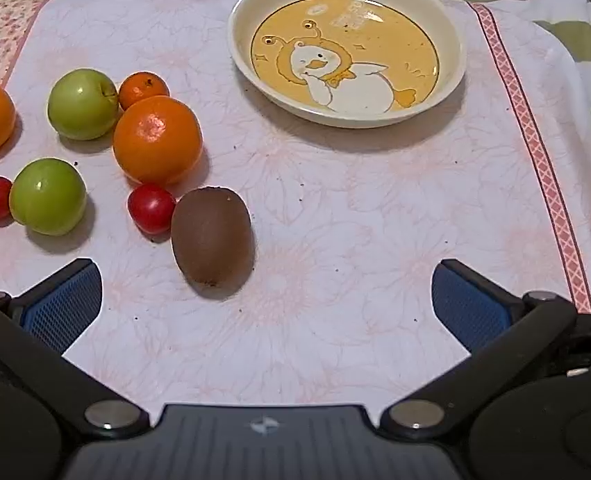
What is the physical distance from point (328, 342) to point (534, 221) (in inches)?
6.95

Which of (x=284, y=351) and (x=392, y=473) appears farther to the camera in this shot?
(x=284, y=351)

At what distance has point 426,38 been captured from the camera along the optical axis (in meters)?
0.429

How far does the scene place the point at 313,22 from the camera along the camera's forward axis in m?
0.435

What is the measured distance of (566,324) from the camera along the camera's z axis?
0.080 m

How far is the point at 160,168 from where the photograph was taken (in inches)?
12.87

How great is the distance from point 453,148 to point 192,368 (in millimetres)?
247

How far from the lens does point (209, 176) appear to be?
36.0 centimetres

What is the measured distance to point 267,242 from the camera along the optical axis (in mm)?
339

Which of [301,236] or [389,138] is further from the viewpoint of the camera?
[389,138]

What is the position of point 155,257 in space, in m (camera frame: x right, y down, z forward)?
(-0.090, 0.013, 0.329)

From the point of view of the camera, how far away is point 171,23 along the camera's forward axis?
43.7 cm

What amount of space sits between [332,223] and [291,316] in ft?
0.235

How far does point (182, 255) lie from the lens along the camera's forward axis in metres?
0.308

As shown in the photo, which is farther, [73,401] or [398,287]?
[398,287]

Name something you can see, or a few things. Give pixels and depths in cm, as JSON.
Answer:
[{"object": "kiwi", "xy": [211, 235], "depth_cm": 30.5}, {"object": "pink cloth", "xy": [360, 214], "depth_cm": 35.2}, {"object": "bowl", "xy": [348, 119], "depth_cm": 34.9}]

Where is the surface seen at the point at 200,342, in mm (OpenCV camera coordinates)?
(-56, 62, 305)

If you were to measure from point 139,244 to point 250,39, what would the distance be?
0.665ft
